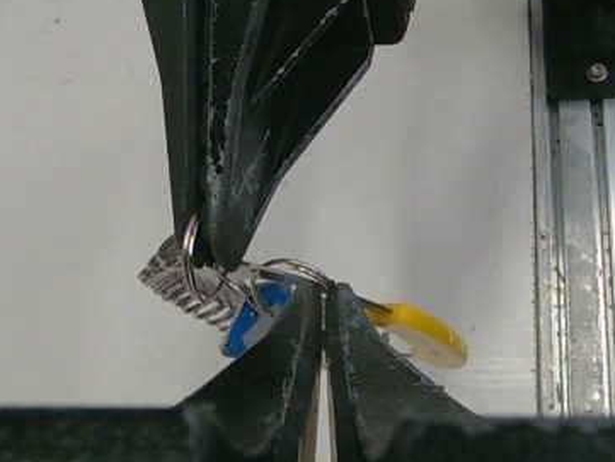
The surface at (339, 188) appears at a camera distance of 51 centimeters.
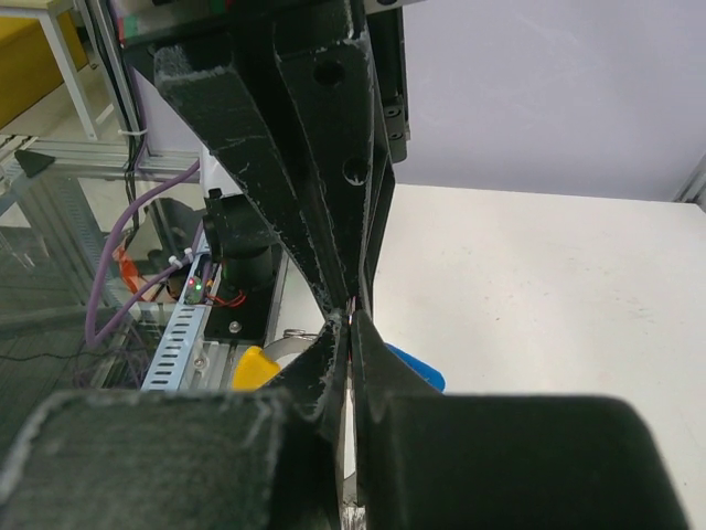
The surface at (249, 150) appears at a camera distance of 12 centimeters.
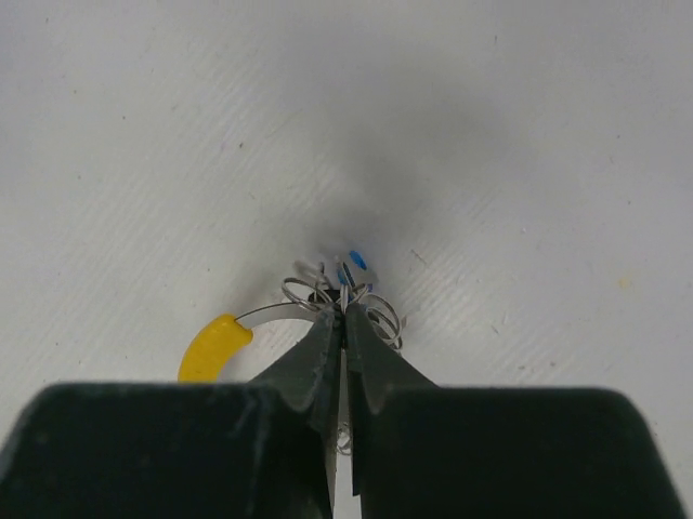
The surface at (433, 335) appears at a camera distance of 23 centimeters.
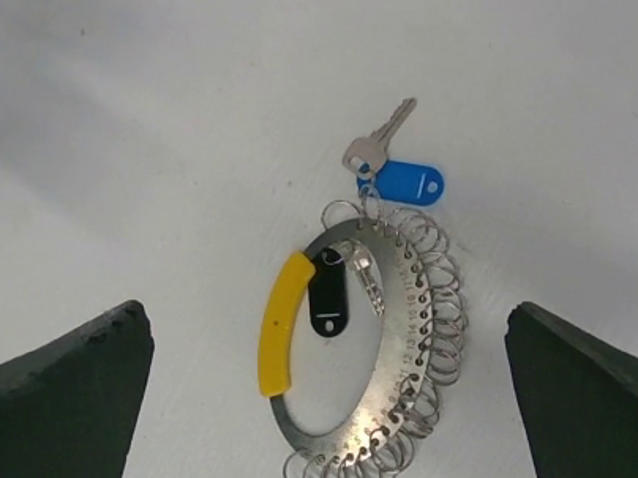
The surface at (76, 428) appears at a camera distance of 11 centimeters.
